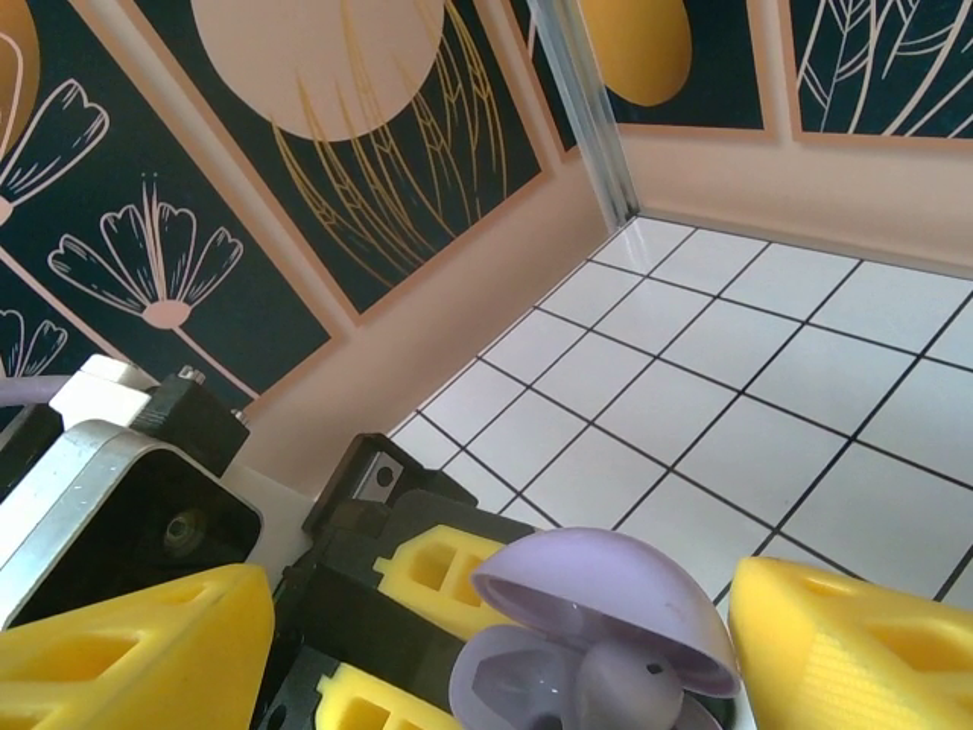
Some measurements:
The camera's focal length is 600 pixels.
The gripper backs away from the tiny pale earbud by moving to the left.
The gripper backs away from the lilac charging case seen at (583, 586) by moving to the left.
